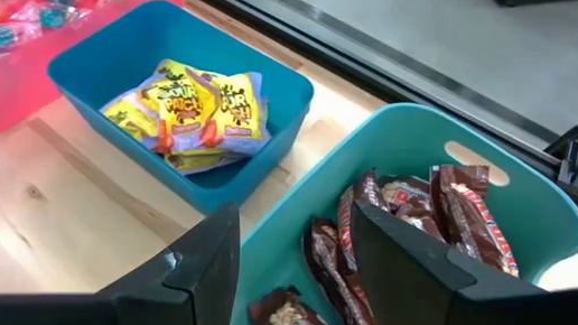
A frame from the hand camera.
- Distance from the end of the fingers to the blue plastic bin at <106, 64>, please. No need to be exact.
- It measures 29 cm.
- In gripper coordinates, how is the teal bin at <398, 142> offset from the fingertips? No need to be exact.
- Move 9 cm right, 3 cm down and 17 cm forward.
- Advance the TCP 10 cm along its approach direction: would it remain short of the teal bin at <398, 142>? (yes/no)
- Yes.
